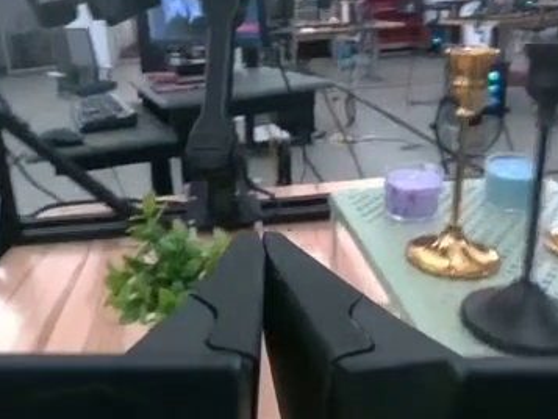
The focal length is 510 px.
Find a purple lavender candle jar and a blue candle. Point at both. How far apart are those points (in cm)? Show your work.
Purple lavender candle jar: pixel (416, 180), depth ~ 46.8 cm
Blue candle: pixel (510, 171), depth ~ 45.9 cm
Gap in the image plane ~ 8.3 cm
Depth gap = 46.8 - 45.9 = 0.9 cm
Total distance = sqrt(gap in the image plane**2 + depth gap**2) = sqrt(8.3**2 + 0.9**2) = 8.3 cm
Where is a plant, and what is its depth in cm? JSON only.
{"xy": [152, 280], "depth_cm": 48.0}
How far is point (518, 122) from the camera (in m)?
4.104
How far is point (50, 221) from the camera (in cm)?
89.5
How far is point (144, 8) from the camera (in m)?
0.490
